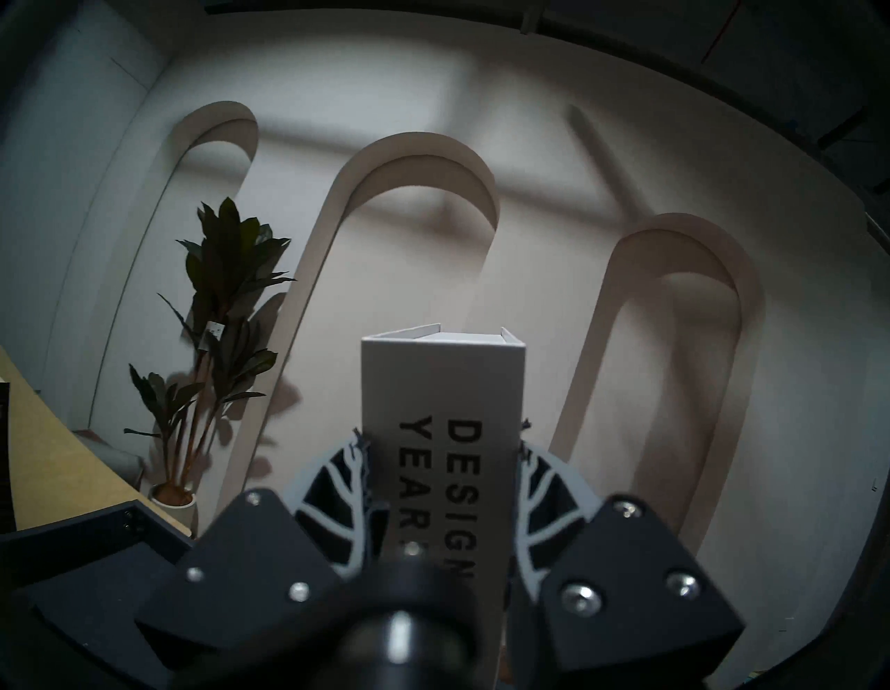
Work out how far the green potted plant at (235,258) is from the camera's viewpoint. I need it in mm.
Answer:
I'd say 1272 millimeters.
